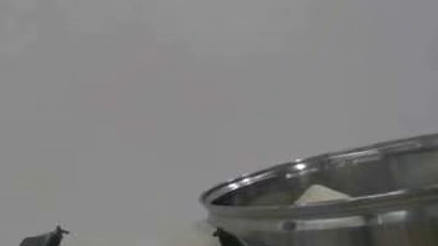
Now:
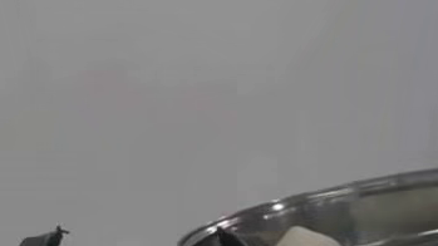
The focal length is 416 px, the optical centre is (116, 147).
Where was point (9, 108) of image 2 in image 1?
[34, 68]
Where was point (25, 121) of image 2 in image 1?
[50, 80]
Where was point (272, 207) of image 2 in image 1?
[295, 167]
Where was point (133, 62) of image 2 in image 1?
[157, 22]
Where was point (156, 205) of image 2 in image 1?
[177, 165]
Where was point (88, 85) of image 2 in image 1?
[112, 46]
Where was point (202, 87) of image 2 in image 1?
[226, 48]
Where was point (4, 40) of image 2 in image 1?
[29, 0]
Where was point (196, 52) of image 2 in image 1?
[221, 12]
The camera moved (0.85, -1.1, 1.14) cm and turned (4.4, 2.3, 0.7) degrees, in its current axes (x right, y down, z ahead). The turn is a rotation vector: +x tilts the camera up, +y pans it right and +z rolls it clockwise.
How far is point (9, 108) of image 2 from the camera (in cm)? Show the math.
Same point in image 1: (34, 68)
Lens distortion: small
With the camera's turn undone = (34, 68) rotated by (-4.4, -2.3, -0.7) degrees = (17, 101)
Shift in x = 17 - 9 = 8 px, too small to triangulate
Depth ≈ 55.0 cm
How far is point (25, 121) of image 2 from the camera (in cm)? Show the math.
Same point in image 1: (50, 80)
Lens distortion: small
With the camera's turn undone = (50, 80) rotated by (-4.4, -2.3, -0.7) degrees = (33, 113)
Shift in x = 33 - 25 = 8 px, too small to triangulate
Depth ≈ 55.4 cm
